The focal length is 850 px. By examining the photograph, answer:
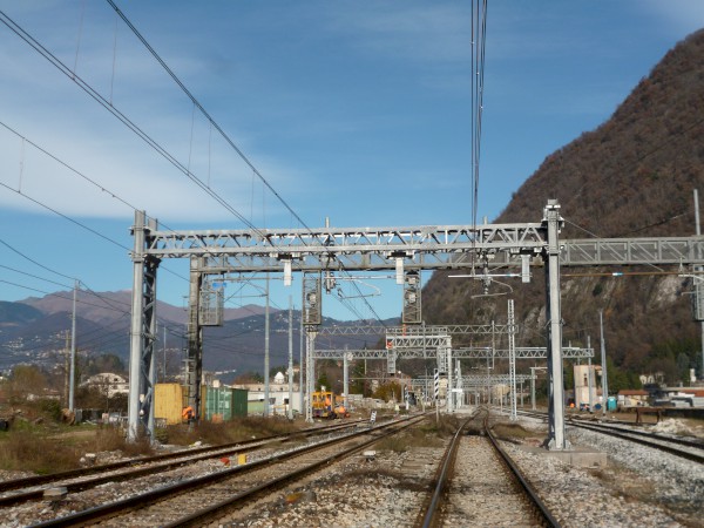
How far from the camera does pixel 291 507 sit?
50.5 feet

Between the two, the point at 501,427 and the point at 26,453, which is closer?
the point at 26,453

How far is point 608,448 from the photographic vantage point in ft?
113

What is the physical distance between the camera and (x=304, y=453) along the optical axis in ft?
98.6

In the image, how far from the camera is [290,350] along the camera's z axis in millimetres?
60125

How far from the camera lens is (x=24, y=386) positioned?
2923 inches

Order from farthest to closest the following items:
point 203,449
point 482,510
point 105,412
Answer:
point 105,412 → point 203,449 → point 482,510

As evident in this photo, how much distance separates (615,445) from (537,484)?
56.5 feet

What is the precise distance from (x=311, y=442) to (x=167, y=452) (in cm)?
826

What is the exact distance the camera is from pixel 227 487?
18.6 m

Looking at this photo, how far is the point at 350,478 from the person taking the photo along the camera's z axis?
20.7 meters

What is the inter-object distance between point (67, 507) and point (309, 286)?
94.4 feet

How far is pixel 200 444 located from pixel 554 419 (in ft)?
47.0

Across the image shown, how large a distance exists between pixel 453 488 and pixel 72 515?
8.77 metres

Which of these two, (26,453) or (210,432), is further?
(210,432)

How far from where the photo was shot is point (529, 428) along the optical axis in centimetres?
5356

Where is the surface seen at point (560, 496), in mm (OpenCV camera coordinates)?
(4264, 4768, 17312)

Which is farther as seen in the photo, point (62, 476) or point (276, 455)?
point (276, 455)

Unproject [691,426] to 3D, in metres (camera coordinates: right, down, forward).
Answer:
(21.11, 10.10, 52.56)

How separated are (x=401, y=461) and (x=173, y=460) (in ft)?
23.6

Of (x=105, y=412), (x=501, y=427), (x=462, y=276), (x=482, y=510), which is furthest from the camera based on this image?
(x=105, y=412)

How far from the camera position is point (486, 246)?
102ft

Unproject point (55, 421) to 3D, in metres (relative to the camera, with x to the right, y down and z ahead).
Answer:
(-19.25, 10.25, 54.94)
